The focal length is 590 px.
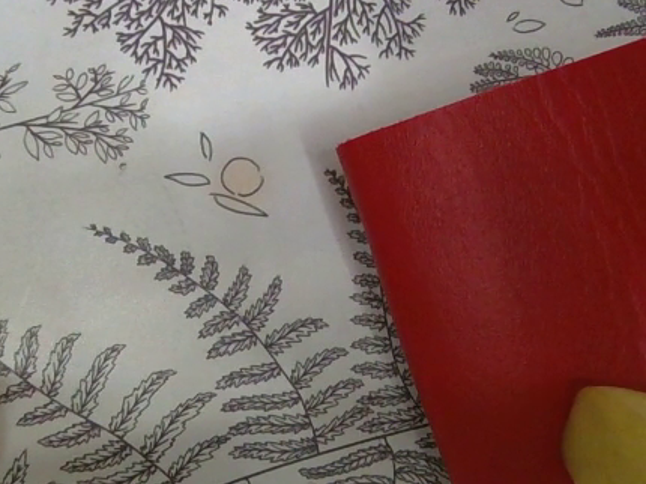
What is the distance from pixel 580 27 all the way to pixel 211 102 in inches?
2.84

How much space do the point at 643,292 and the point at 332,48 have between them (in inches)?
2.62

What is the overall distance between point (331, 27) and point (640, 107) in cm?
5.4

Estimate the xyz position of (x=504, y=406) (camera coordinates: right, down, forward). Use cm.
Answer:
(2.9, 2.6, 9.8)

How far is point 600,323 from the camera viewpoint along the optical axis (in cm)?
9.8

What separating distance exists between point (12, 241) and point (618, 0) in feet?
0.401

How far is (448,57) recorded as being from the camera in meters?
0.110

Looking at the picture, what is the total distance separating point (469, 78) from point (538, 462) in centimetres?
6.7

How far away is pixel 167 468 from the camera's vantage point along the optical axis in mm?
101

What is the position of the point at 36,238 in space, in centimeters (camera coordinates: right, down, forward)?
(-5.1, -0.1, 9.9)

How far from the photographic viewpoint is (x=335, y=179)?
107 mm

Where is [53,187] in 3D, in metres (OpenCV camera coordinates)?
(-0.048, -0.010, 0.100)

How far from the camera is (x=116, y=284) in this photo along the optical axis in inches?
3.97

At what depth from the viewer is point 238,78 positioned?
0.344ft

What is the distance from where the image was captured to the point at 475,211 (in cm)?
9.7

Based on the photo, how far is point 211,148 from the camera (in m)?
0.104

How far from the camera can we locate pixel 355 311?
0.350ft

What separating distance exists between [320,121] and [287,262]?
0.087 ft
